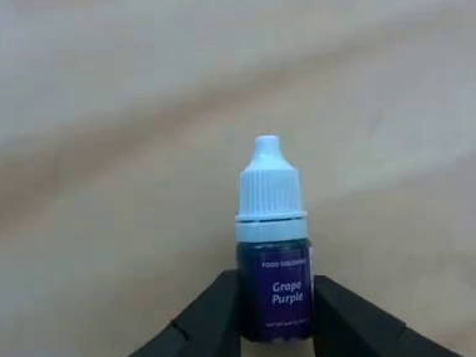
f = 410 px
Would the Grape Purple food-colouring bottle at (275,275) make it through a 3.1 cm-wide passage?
yes
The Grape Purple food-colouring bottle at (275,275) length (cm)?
around 5.0 cm
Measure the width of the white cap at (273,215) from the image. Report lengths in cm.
around 1.5 cm
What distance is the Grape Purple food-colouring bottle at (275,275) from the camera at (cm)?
around 9.1 cm
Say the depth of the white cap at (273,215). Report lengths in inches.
around 3.7 in
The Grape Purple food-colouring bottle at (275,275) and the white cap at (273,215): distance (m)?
around 0.014 m
